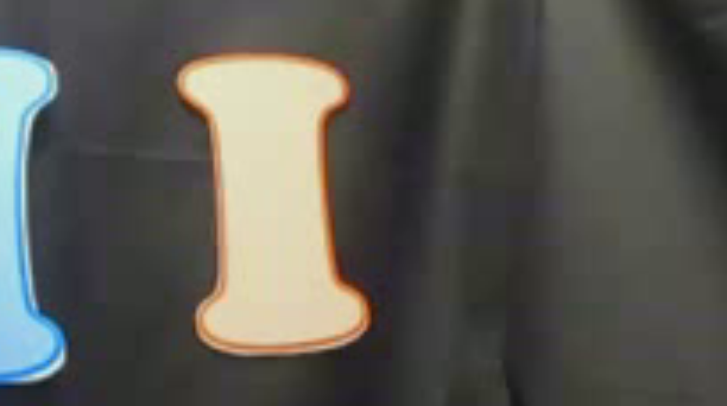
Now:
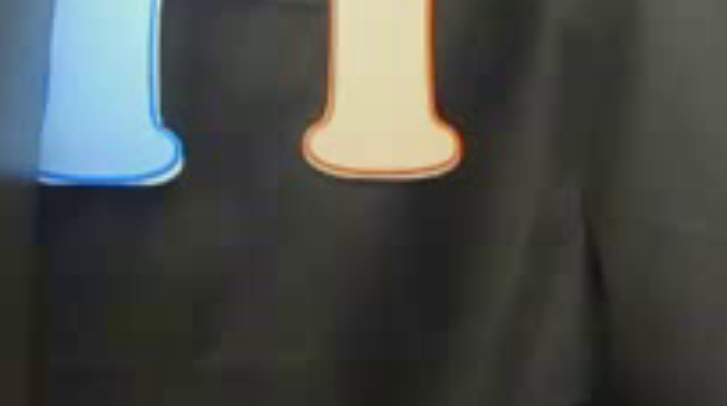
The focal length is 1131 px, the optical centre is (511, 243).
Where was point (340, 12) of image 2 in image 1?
[225, 169]
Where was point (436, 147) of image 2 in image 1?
[342, 314]
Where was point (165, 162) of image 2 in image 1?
[46, 353]
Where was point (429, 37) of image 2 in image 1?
[324, 191]
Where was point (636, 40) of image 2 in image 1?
[542, 174]
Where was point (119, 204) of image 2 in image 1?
out of view
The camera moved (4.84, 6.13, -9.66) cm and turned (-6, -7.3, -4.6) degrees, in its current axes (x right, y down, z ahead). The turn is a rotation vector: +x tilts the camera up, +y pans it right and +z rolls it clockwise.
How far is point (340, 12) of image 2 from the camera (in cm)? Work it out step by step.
Match in image 1: (225, 169)
Lens distortion: too large to triangulate
Estimated depth ≈ 108.1 cm
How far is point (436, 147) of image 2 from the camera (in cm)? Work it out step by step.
Match in image 1: (342, 314)
Lens distortion: too large to triangulate
Estimated depth ≈ 114.4 cm
